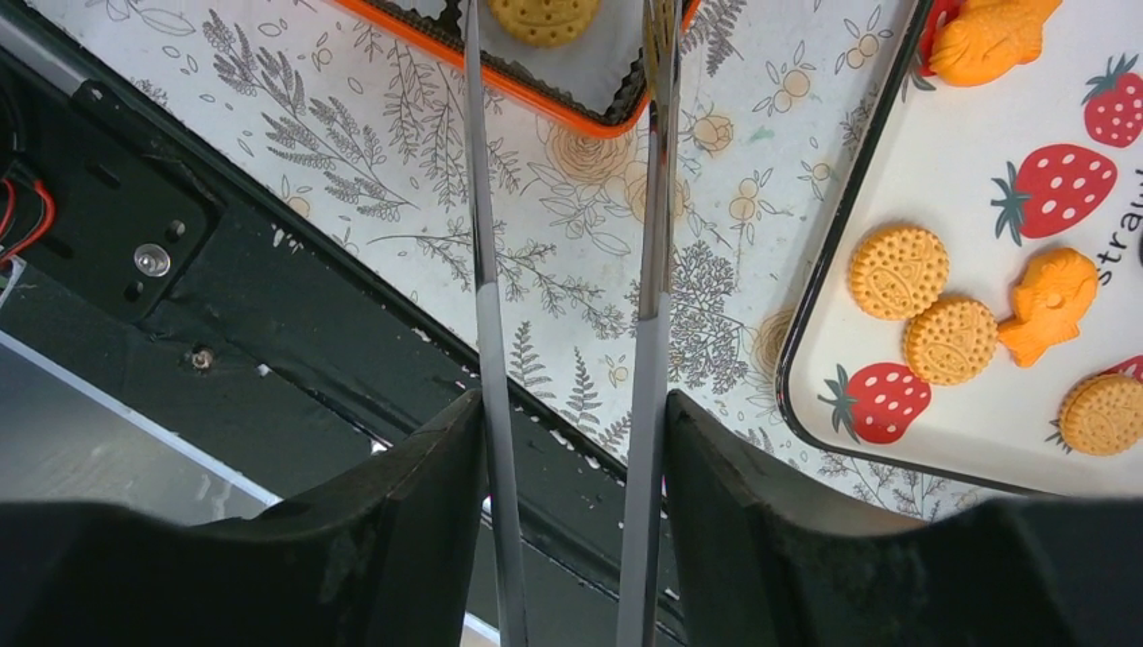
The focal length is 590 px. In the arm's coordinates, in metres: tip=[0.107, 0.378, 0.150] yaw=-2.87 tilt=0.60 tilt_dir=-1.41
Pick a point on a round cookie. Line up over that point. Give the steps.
Round cookie: at (1101, 411)
Spot straight below the gripper: (554, 286)
Error right in the picture ≈ 0.302 m
Error up in the picture ≈ -0.074 m
Picture right, in the arm's axes = (cos(yaw), sin(yaw)) = (cos(-2.87), sin(-2.87)) = (-0.963, -0.268)
Picture up, in the arm's axes = (-sin(yaw), cos(yaw)) = (0.268, -0.963)
Move = error right × picture right + error up × picture up = 0.302 × (-0.963, -0.268) + (-0.074) × (0.268, -0.963) = (-0.311, -0.010) m
Goal = tip + move = (0.107, 0.378) + (-0.311, -0.010) = (-0.204, 0.368) m
Distance to move = √((-0.311)² + (-0.010)²) = 0.311 m
Lined up to begin with (within 0.02 m)? 0.311 ≥ 0.02, so no
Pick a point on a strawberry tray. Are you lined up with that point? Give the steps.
Strawberry tray: at (1002, 162)
Spot straight below the gripper: (554, 286)
Error right in the picture ≈ 0.222 m
Error up in the picture ≈ 0.060 m
Picture right, in the arm's axes = (cos(yaw), sin(yaw)) = (cos(-2.87), sin(-2.87)) = (-0.963, -0.268)
Picture up, in the arm's axes = (-sin(yaw), cos(yaw)) = (0.268, -0.963)
Move = error right × picture right + error up × picture up = 0.222 × (-0.963, -0.268) + 0.060 × (0.268, -0.963) = (-0.198, -0.117) m
Goal = tip + move = (0.107, 0.378) + (-0.198, -0.117) = (-0.091, 0.261) m
Distance to move = √((-0.198)² + (-0.117)²) = 0.230 m
Lined up (within 0.02 m)? 0.230 ≥ 0.02, so no
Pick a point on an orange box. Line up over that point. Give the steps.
Orange box: at (545, 104)
Spot straight below the gripper: (554, 286)
Error right in the picture ≈ -0.004 m
Error up in the picture ≈ 0.083 m
Picture right, in the arm's axes = (cos(yaw), sin(yaw)) = (cos(-2.87), sin(-2.87)) = (-0.963, -0.268)
Picture up, in the arm's axes = (-sin(yaw), cos(yaw)) = (0.268, -0.963)
Move = error right × picture right + error up × picture up = -0.004 × (-0.963, -0.268) + 0.083 × (0.268, -0.963) = (0.026, -0.079) m
Goal = tip + move = (0.107, 0.378) + (0.026, -0.079) = (0.133, 0.299) m
Distance to move = √(0.026² + (-0.079)²) = 0.083 m
Lined up to begin with (within 0.02 m)? 0.083 ≥ 0.02, so no
